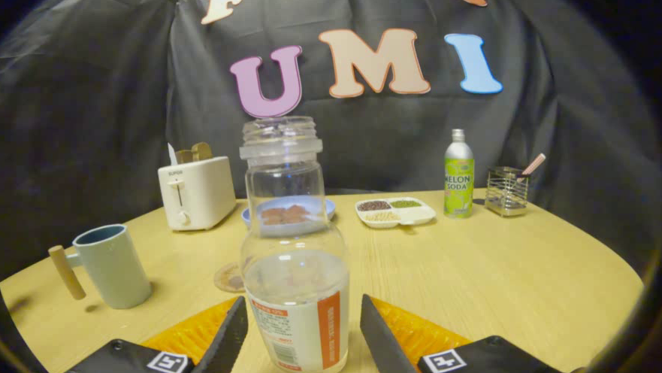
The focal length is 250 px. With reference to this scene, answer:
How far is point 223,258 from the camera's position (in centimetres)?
34.6

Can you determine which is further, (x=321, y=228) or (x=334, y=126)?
(x=334, y=126)

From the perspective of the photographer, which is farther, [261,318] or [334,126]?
[334,126]

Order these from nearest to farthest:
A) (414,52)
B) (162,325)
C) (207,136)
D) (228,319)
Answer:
(228,319)
(162,325)
(414,52)
(207,136)

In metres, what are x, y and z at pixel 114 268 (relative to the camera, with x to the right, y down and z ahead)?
(-0.246, 0.103, 0.184)

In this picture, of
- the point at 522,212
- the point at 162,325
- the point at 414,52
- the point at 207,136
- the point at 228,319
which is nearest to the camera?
the point at 228,319

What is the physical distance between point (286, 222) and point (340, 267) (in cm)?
3.8

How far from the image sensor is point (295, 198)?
0.105m

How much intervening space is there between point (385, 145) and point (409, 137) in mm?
88

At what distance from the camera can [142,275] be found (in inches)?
8.87

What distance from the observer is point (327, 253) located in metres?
0.111

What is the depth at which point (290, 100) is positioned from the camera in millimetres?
845

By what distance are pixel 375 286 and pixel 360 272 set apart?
3.6 centimetres

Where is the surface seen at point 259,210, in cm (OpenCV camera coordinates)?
(-3.2, 1.2, 10.7)

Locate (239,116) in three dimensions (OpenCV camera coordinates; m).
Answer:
(-0.359, -0.326, 0.906)

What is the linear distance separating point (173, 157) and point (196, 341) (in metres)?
1.184

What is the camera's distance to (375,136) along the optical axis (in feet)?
2.639

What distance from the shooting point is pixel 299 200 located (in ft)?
0.348

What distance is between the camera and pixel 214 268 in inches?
12.39

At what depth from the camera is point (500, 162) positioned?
2.293ft

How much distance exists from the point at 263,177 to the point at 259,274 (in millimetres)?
52

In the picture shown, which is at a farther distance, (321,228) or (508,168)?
(508,168)

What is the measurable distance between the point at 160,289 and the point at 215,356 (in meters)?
0.272
